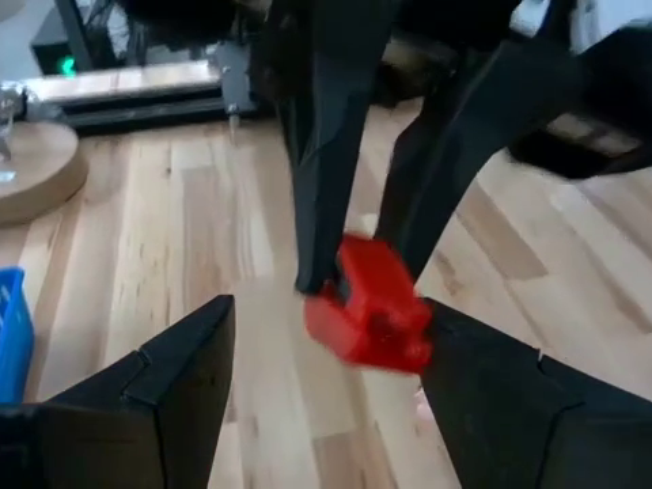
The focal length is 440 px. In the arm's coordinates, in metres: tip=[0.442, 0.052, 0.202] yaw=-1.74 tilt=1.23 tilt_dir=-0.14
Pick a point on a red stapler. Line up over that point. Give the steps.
Red stapler: pixel (372, 306)
Going straight down, the gripper lands at: (326, 324)
Offset right in the image ≈ 0.009 m
Offset up in the image ≈ -0.008 m, ignoring height (the point only appears above the landing spot because of the viewpoint)
Image right, in the arm's axes = (cos(yaw), sin(yaw)) = (cos(-1.74), sin(-1.74)) = (-0.168, -0.986)
Image up, in the arm's axes = (-sin(yaw), cos(yaw)) = (0.986, -0.168)
Move = offset right × image right + offset up × image up = 0.009 × (-0.168, -0.986) + (-0.008) × (0.986, -0.168) = (-0.009, -0.008) m
Goal = tip + move = (0.442, 0.052) + (-0.009, -0.008) = (0.433, 0.044) m
Distance to move = √((-0.009)² + (-0.008)²) = 0.012 m
Lined up to begin with (within 0.02 m)? 0.012 < 0.02, so yes
